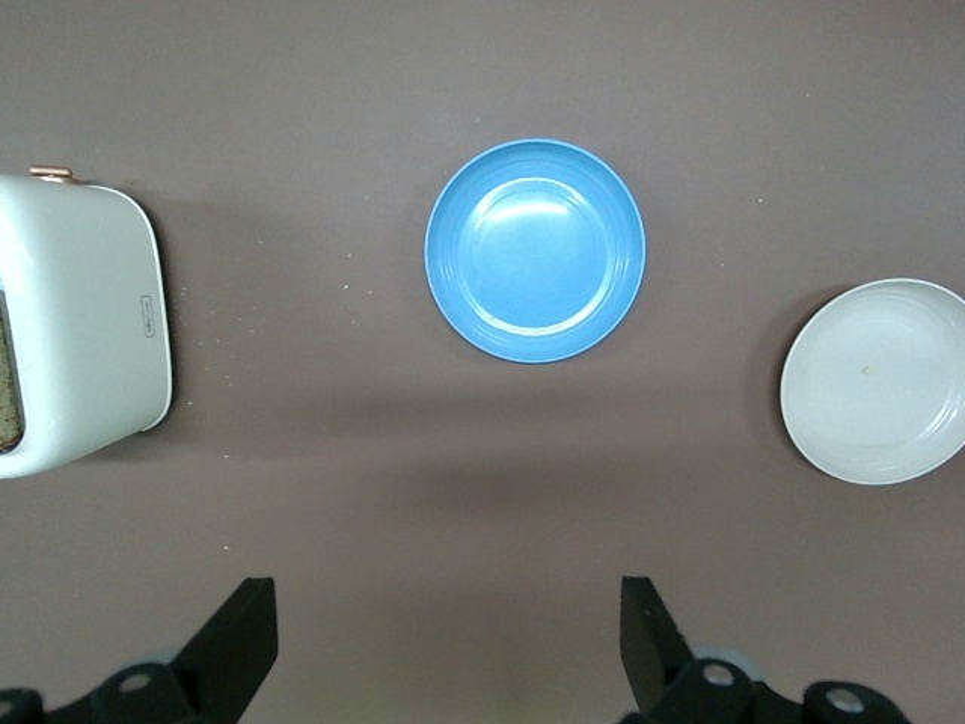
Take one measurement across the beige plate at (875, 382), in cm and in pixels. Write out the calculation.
Physical span: about 19.3 cm
Opposite edges: (872, 282), (872, 484)
Apparent span = 484 - 282 = 202 px
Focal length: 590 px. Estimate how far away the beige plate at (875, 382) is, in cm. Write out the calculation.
Distance from the camera = focal length * physical span / apparent span = 590 * 19.3 / 202 = 56.4 cm
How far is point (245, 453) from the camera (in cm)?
59.0
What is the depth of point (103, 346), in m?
0.462
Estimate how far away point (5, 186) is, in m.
0.401
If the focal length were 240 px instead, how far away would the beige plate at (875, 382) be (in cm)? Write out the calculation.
Distance from the camera = focal length * physical span / apparent span = 240 * 19.3 / 202 = 22.9 cm
